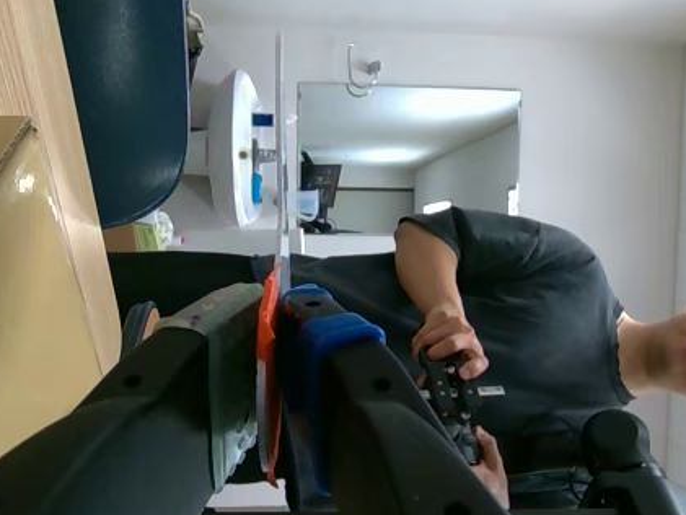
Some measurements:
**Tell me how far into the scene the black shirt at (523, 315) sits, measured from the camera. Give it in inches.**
40.9 in

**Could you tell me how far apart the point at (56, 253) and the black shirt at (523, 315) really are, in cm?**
94.7 cm

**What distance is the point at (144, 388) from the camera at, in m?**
0.086 m

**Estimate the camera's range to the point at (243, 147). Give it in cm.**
236.7 cm

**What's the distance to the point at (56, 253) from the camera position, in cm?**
17.2 cm

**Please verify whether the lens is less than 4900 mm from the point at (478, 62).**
Yes

